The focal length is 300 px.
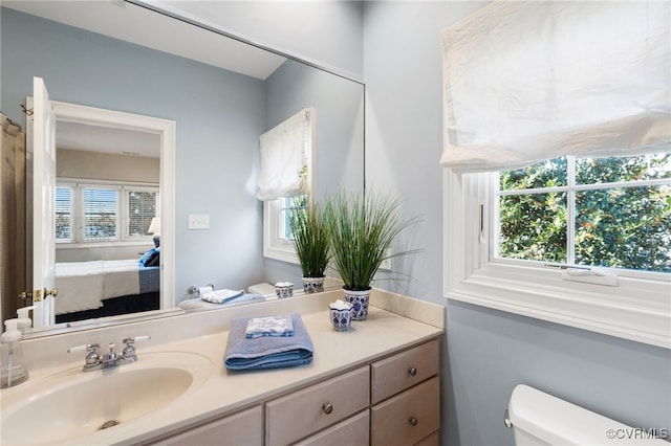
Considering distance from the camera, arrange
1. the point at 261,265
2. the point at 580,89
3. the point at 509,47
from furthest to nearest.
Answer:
1. the point at 261,265
2. the point at 509,47
3. the point at 580,89

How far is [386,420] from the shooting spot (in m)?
1.04

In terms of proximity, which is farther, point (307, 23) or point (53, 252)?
point (307, 23)

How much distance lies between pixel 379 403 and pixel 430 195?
829 mm

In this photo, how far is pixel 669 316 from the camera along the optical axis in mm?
755

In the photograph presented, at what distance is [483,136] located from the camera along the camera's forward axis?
1.08 meters

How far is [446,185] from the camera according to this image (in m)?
1.23

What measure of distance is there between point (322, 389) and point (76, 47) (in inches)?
52.0

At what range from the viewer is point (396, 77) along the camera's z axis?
1.46m

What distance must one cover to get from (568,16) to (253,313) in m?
1.49

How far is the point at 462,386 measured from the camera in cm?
119

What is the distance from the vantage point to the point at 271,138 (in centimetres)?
138

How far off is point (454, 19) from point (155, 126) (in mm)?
1241

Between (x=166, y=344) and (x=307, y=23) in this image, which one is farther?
(x=307, y=23)

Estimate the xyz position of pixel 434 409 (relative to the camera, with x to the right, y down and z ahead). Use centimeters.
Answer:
(39, 74, 120)

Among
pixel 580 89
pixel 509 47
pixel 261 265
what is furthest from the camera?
pixel 261 265

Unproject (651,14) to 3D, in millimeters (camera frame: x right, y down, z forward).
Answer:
(793, -524, 757)

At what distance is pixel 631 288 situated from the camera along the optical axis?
0.85m

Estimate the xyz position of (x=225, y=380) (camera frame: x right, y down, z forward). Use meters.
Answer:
(-0.30, 0.43, 0.83)

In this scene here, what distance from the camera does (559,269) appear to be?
1.01 m

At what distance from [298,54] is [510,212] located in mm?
1171

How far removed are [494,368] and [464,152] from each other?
79cm

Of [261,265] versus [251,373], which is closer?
[251,373]
